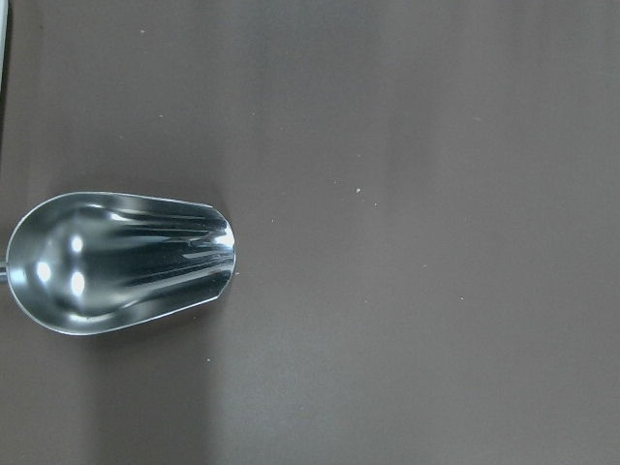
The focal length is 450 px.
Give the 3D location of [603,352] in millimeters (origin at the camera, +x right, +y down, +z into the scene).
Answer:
(242, 100, 369)

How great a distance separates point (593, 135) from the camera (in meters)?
0.360

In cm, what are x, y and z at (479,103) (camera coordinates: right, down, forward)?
(13.2, -10.1, 35.4)

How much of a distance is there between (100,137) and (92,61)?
0.056 m

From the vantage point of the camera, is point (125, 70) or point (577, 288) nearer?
point (125, 70)

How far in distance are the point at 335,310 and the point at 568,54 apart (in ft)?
0.904

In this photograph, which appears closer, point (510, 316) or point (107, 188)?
point (107, 188)

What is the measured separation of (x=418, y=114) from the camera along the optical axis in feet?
1.152

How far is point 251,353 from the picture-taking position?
1.154ft

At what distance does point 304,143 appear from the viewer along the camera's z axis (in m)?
0.347

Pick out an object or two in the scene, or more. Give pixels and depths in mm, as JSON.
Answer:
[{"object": "steel scoop", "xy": [121, 263], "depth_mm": 322}]

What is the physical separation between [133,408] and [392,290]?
223 mm

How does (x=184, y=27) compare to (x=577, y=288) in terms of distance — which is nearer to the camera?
(x=184, y=27)

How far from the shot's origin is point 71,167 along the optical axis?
338 millimetres

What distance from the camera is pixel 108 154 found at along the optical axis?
13.33 inches

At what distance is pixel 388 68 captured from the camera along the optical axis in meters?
0.348

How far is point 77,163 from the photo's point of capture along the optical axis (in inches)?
13.30

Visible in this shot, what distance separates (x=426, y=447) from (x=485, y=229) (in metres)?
0.183
